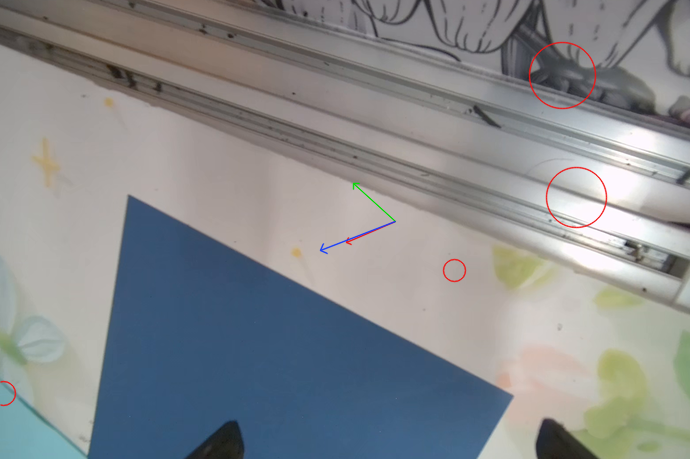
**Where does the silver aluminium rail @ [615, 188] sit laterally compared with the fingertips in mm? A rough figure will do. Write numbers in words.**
Right: one hundred nine millimetres

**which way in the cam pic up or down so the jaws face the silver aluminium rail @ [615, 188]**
Up

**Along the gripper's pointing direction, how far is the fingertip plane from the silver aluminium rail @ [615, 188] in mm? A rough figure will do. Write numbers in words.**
Eighty-two millimetres

